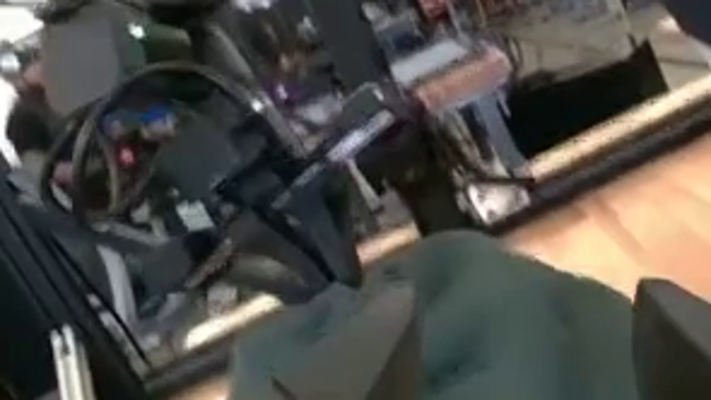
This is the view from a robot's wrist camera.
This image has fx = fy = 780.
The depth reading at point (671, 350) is 8.7 centimetres.
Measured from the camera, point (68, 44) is 43.3 centimetres away.
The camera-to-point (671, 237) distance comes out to 55.6 centimetres.
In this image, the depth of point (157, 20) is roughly 45.1 centimetres.
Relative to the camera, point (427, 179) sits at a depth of 73.3 centimetres.
